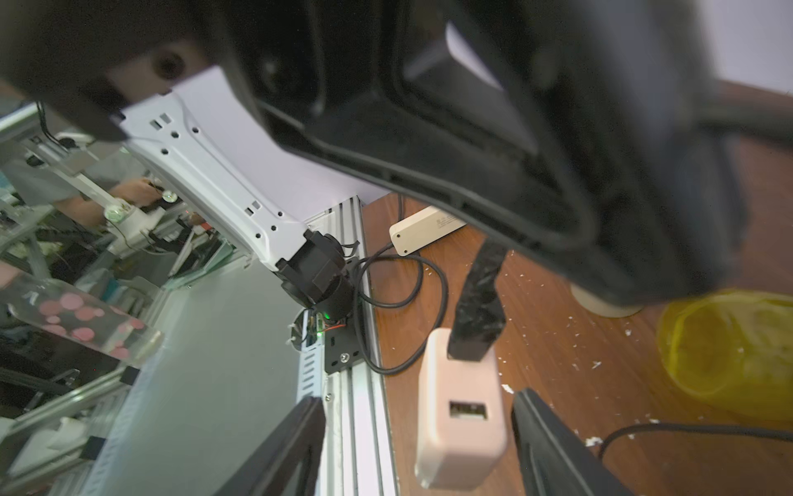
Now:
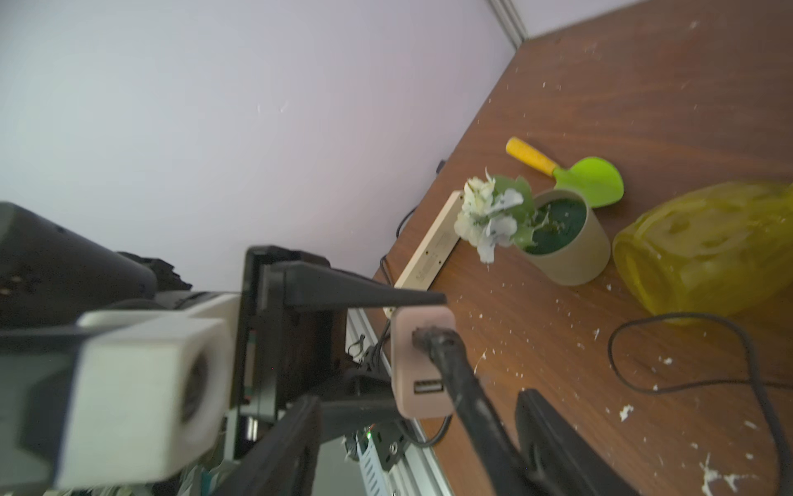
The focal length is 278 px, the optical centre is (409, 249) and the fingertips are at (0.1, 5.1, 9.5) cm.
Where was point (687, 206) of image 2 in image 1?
[777, 309]
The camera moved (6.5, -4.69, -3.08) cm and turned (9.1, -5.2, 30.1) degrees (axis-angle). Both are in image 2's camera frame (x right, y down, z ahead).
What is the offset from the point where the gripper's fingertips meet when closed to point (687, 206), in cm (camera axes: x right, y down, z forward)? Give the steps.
Match in image 1: (777, 309)
Lens distortion: small
With the camera's turn undone = (777, 309) rotated by (-9.1, 5.2, -30.1) degrees = (840, 137)
Shift in x = 840 - 687 = 153 px
Pixels from centre = 840 - 409 = 431 px
Depth = (focal length * move right - pixels from centre * move ahead) / shift = (278 * 6.5 - 431 * (-3.08)) / 153 = (1807 - (-1327.48)) / 153 = 3134.48 / 153 = 20.5 cm
Right of the camera: about 20.5 cm
Down from the camera: about -3.0 cm
From the fingertips = (right, down, depth) - fingertips = (20.5, -3.0, 20.5) - (0.1, 5.1, 9.5) = (20.4, -8.1, 11.0) cm
Would closing now pinch that exact spot? no
